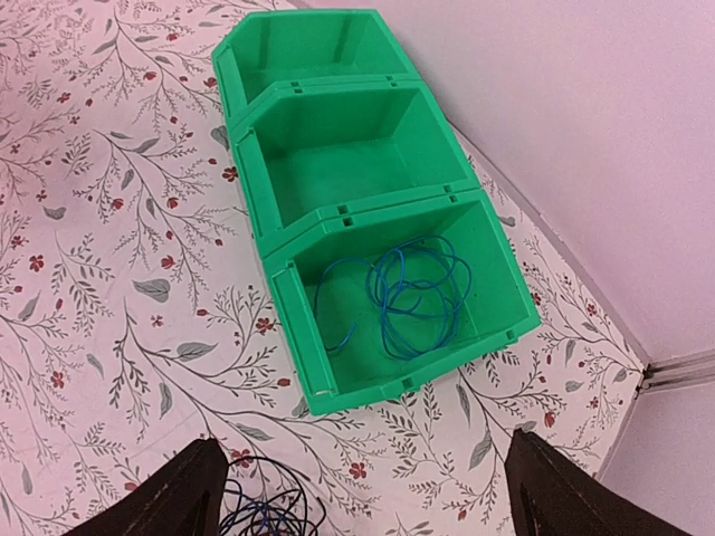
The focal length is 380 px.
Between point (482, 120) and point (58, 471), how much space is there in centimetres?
55.0

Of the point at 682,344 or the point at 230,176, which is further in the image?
the point at 682,344

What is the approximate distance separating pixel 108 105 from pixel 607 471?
0.717 meters

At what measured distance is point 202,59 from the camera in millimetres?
369

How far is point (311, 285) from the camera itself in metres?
0.312

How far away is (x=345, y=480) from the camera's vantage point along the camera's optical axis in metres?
0.266

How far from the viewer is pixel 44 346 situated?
0.762ft

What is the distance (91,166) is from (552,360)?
0.500m

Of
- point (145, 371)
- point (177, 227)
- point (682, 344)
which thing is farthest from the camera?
point (682, 344)

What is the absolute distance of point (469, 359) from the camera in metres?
0.246

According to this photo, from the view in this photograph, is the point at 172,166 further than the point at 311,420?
Yes

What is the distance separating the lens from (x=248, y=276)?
0.303 meters

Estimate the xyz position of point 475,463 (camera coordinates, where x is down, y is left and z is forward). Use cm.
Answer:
(17.6, -10.3, 29.6)

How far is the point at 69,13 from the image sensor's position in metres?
0.347

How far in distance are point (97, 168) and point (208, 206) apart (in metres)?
0.124

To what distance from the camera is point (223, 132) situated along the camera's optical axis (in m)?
0.343

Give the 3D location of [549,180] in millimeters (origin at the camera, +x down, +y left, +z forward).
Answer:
(-99, -221, 399)
